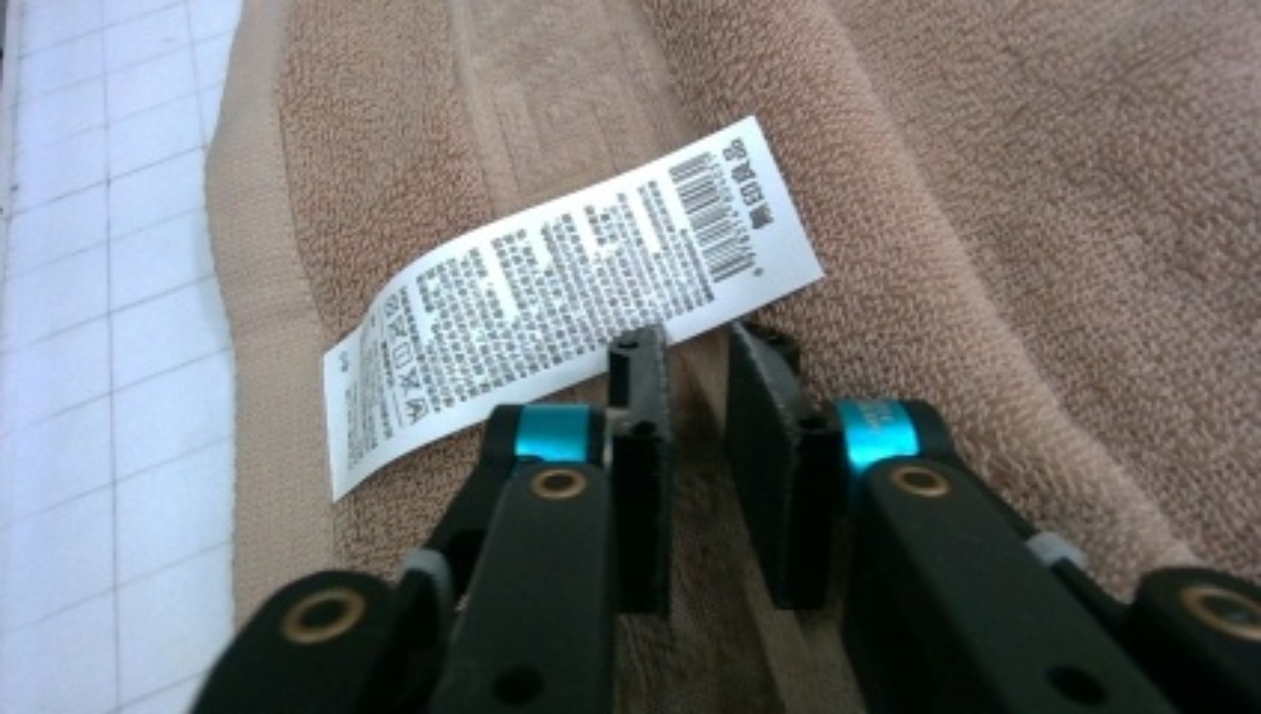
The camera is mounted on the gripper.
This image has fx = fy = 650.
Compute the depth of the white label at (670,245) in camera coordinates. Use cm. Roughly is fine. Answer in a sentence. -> The depth of the white label at (670,245) is 11 cm.
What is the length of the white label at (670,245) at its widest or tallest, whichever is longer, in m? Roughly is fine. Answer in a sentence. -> End to end, the white label at (670,245) spans about 0.09 m.
